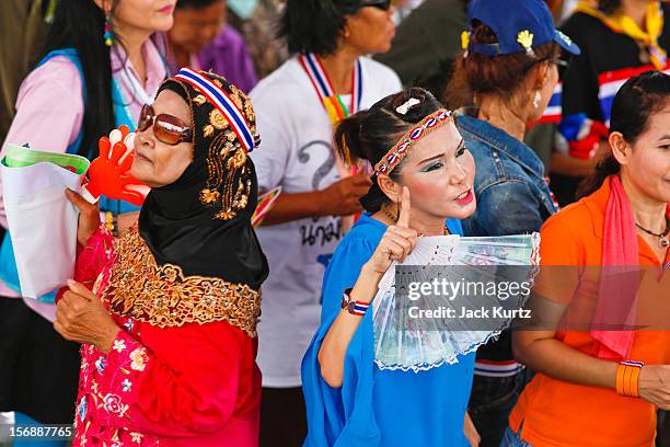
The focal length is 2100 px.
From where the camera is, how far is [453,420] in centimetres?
586

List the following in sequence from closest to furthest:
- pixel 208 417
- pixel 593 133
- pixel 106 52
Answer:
pixel 208 417, pixel 106 52, pixel 593 133

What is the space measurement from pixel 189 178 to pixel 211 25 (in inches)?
241

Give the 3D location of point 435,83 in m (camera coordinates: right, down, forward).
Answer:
(0.46, -0.64, 9.61)

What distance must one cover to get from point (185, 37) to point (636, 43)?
2.73 metres

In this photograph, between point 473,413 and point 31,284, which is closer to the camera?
point 31,284

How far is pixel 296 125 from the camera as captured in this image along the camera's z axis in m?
8.32

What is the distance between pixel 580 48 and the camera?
31.9ft

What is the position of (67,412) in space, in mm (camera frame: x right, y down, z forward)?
(-900, 635, 7062)

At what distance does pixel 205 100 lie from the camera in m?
5.50

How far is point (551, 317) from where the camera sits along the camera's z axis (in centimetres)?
623

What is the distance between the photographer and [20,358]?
7.15m

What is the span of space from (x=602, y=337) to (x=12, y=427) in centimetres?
207

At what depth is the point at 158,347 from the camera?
5.42 meters

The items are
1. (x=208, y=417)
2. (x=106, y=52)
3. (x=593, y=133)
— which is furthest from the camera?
(x=593, y=133)

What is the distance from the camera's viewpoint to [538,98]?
24.1ft

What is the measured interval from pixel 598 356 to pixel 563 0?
5.90m

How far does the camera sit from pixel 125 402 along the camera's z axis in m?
5.45

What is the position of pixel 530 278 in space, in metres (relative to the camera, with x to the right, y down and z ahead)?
(0.56, 0.16, 5.98)

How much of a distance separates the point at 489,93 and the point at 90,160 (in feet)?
4.78

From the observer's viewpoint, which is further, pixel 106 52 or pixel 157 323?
pixel 106 52

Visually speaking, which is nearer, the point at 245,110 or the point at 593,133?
the point at 245,110

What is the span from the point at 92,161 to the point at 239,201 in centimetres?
102
